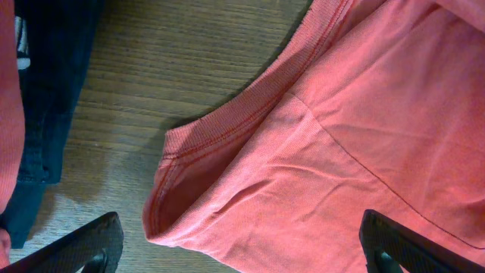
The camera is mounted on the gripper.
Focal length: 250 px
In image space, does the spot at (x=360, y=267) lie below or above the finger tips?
The spot at (x=360, y=267) appears below the finger tips in the 2D image.
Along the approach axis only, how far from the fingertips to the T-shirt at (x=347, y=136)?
Around 0.077m forward.
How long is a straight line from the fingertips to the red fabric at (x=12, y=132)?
0.102m in a straight line.
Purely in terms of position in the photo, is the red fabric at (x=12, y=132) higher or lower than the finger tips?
The red fabric at (x=12, y=132) is higher in the photo.
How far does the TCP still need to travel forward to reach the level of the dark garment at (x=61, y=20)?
Roughly 0.052m.
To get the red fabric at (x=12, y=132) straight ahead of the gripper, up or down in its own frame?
Go up.
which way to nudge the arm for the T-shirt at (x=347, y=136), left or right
Hmm, right.
